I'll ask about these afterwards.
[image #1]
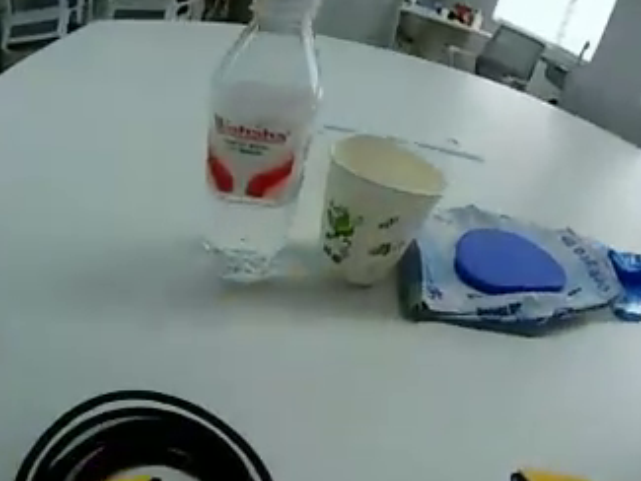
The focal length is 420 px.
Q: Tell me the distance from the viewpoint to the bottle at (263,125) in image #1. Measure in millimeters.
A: about 188 mm
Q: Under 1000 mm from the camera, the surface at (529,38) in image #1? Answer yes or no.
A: no
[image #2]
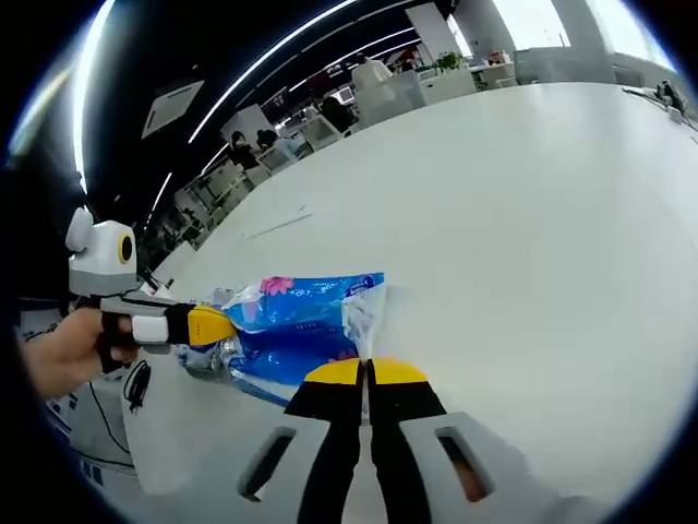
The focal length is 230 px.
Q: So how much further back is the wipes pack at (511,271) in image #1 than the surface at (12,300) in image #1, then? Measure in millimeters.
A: about 98 mm
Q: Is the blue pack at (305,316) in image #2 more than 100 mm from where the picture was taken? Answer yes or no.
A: yes
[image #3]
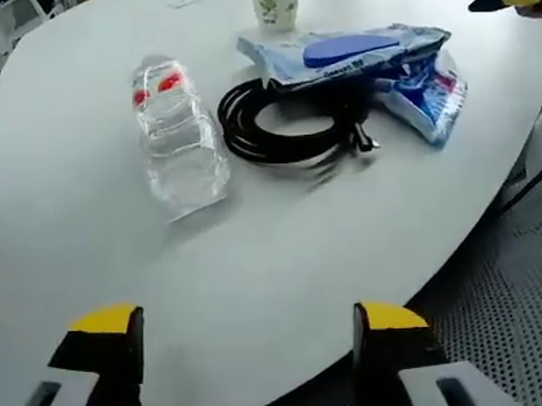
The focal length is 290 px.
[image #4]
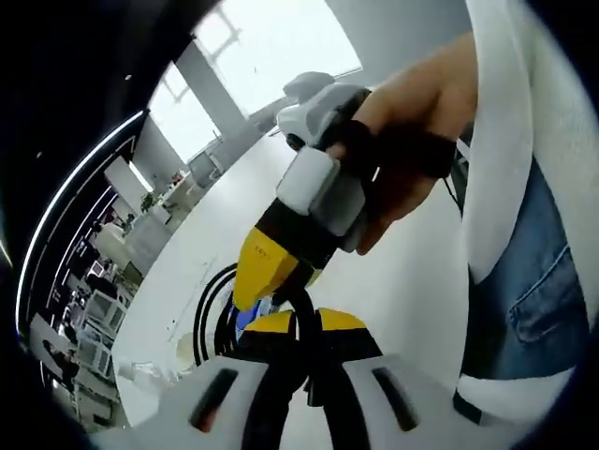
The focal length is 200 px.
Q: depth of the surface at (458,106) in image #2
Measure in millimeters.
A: about 489 mm
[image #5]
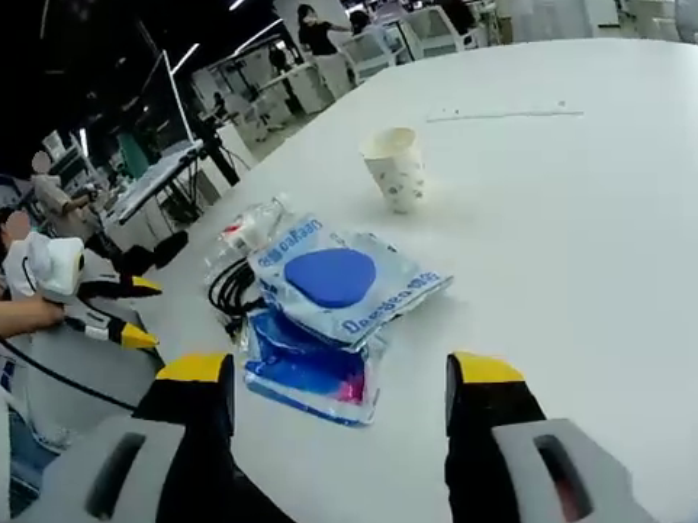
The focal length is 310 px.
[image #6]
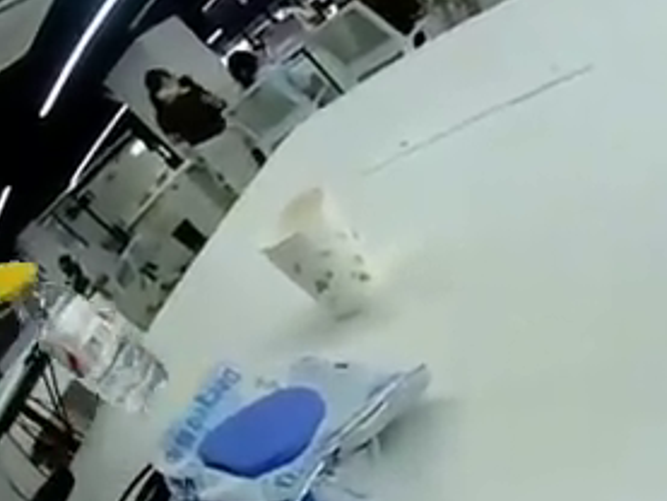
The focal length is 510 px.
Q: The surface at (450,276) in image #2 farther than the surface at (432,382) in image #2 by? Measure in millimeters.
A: about 45 mm
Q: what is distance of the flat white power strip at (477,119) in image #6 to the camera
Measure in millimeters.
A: about 512 mm
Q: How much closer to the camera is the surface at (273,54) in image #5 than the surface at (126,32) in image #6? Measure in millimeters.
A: 895 mm
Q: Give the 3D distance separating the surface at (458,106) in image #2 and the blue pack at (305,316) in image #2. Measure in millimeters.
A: about 638 mm
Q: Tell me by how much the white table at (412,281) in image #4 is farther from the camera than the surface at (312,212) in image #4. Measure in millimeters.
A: about 131 mm
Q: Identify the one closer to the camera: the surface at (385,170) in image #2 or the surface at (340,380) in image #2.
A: the surface at (340,380) in image #2
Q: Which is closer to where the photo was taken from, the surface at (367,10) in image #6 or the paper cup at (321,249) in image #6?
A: the paper cup at (321,249) in image #6
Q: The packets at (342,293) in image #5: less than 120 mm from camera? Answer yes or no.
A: no
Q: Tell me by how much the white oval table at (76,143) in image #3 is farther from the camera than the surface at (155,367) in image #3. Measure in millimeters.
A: about 103 mm
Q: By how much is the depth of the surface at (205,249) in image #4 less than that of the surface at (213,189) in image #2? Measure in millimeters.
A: 3654 mm
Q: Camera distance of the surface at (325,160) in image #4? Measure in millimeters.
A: about 93 mm
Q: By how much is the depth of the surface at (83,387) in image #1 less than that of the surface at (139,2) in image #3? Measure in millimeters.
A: 333 mm
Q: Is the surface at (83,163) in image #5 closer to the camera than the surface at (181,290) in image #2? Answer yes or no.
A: no
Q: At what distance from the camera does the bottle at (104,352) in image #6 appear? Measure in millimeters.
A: about 368 mm
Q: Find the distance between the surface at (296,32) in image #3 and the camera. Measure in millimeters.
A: about 334 mm
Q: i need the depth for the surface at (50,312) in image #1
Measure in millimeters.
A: about 204 mm
